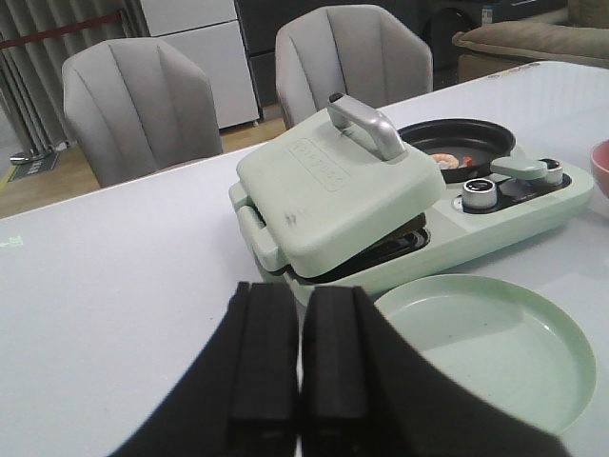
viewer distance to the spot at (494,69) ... 173 cm
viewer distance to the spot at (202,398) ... 7 cm
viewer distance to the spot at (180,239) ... 66 cm
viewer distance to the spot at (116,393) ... 43 cm
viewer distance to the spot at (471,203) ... 48 cm
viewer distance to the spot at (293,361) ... 9 cm
